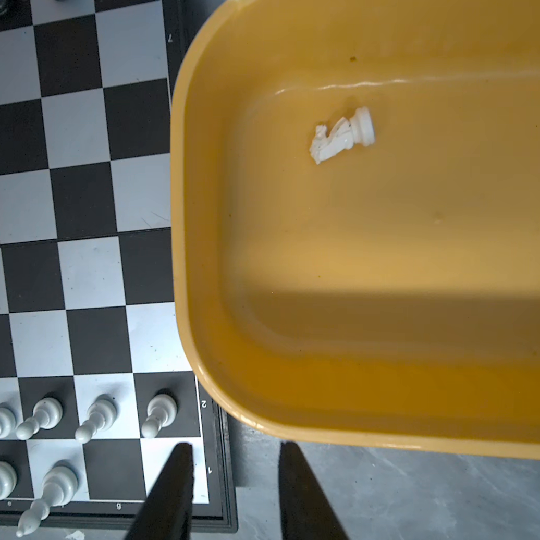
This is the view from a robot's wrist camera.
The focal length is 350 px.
- How much approach distance remains between the fingertips and the white knight at <342, 135>, in centimetres?
- 12 cm
- Need to align with the white knight at <342, 135>: what's my horizontal and vertical correction, in centimetres?
- Right 6 cm; up 6 cm
